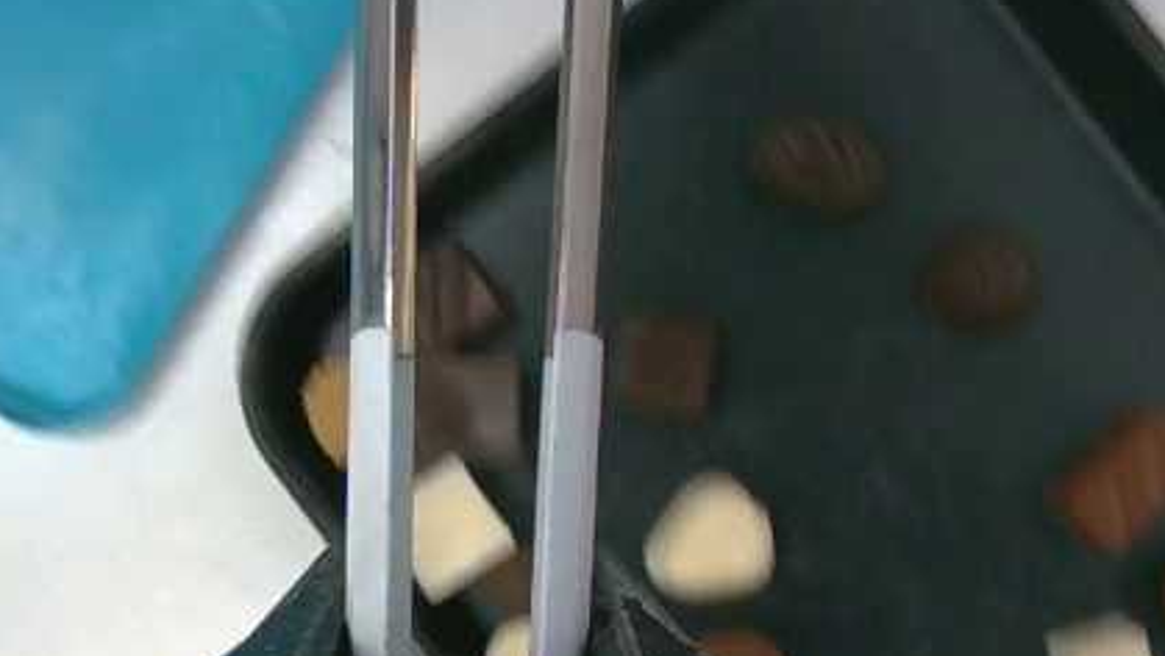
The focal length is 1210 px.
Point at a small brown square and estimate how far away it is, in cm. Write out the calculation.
Location: (663, 343)
Edge pixels: (659, 415), (671, 318)
Size in the image = sqrt((671 - 659)^2 + (415 - 318)^2) = 98 px
Real size: about 2.5 cm
Distance from the camera = focal length * real size / size in the image = 1210 * 2.5 / 98 = 30.9 cm
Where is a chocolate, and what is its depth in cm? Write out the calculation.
Location: (1138, 471)
Edge pixels: (1093, 446), (1162, 515)
Size in the image = sqrt((1162 - 1093)^2 + (515 - 446)^2) = 98 px
Real size: about 2.4 cm
Distance from the camera = focal length * real size / size in the image = 1210 * 2.4 / 98 = 29.6 cm
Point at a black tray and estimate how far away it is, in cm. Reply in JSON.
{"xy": [899, 4], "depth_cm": 31.9}
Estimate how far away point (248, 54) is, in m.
0.328
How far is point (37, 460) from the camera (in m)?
0.337
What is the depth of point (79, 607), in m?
0.337
